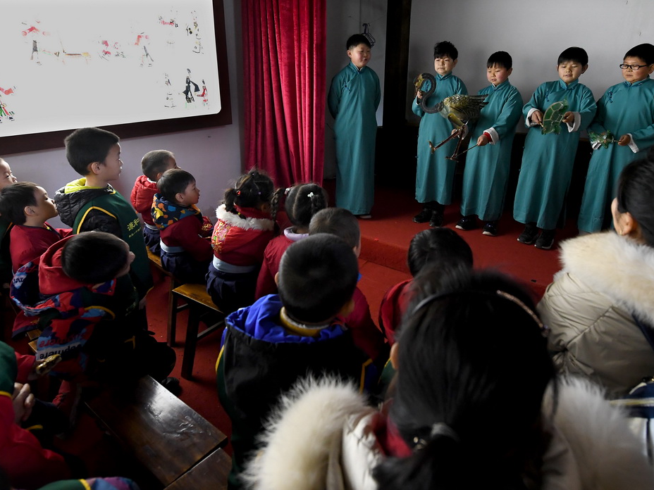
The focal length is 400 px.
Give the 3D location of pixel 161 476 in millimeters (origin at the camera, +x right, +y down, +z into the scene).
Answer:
(-403, 564, 971)

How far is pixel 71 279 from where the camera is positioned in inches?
50.3

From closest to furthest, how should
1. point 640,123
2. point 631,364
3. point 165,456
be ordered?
point 631,364
point 165,456
point 640,123

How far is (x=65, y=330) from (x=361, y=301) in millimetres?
959

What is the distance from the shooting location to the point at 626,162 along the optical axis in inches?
94.4

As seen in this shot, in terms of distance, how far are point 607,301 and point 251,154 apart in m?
2.86

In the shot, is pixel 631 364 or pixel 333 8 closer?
pixel 631 364

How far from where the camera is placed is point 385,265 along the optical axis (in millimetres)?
2801

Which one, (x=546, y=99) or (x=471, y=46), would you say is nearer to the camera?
(x=546, y=99)

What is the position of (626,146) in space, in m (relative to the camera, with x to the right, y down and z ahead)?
(1.77, -0.58, 2.37)

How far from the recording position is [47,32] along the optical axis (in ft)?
7.14

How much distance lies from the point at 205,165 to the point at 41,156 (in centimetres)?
109

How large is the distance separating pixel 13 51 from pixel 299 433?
2559 millimetres

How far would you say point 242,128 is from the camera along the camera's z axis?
3.33 meters

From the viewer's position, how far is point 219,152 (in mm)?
3194

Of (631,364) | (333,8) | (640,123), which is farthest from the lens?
(333,8)

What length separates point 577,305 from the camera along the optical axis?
0.83 m

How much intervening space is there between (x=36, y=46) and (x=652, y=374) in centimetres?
292

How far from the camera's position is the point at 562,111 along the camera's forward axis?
7.95 ft

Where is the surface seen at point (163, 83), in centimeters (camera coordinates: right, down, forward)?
(-111, -109, 269)

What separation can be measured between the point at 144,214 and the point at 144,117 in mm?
711

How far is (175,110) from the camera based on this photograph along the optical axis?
110 inches

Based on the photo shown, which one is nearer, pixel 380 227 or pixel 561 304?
pixel 561 304
